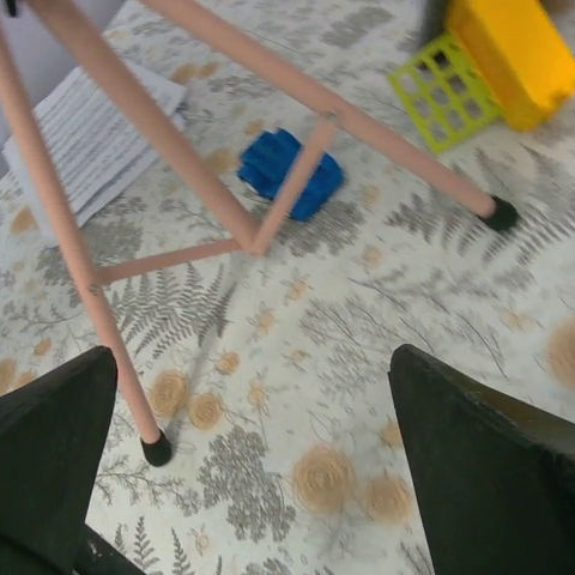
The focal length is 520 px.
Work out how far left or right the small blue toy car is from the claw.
1.3 centimetres to the right

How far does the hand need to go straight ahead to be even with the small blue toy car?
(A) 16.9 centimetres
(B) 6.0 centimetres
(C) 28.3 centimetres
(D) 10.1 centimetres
C

